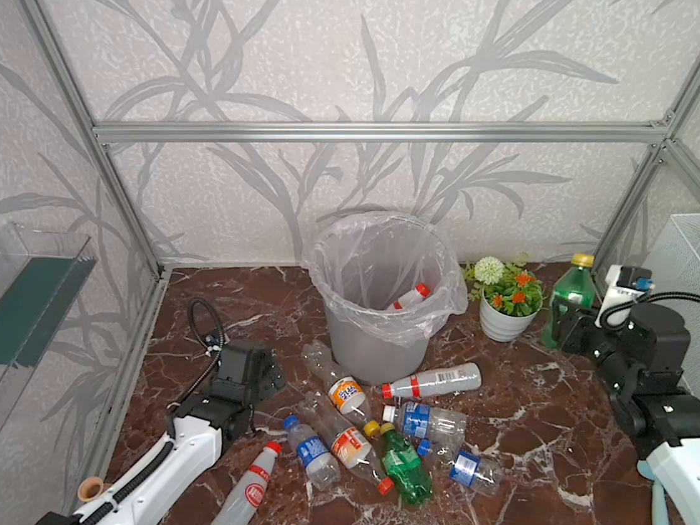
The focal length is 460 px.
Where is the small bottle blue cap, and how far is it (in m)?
(314, 455), 0.854 m
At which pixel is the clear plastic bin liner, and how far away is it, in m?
(392, 277), 1.023 m
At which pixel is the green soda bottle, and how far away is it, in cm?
(402, 460), 86.2 cm
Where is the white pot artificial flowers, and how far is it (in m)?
(511, 296), 0.973 m
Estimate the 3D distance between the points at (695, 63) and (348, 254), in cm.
74.8
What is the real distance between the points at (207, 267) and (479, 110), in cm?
77.6
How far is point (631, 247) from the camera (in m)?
1.133
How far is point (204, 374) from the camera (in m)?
0.667
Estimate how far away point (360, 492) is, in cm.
85.8
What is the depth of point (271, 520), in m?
0.830
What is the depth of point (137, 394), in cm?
99.3
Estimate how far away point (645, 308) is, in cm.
55.9
